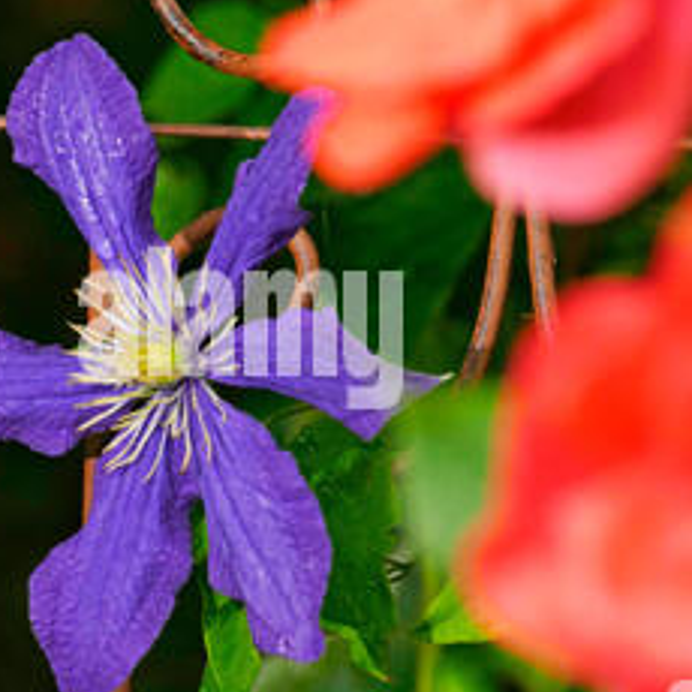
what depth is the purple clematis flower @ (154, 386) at roughly 55.4 cm
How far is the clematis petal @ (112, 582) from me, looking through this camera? roughly 53.2 cm
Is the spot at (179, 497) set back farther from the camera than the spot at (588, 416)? yes
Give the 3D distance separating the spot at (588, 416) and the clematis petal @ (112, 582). roughly 20.6 cm
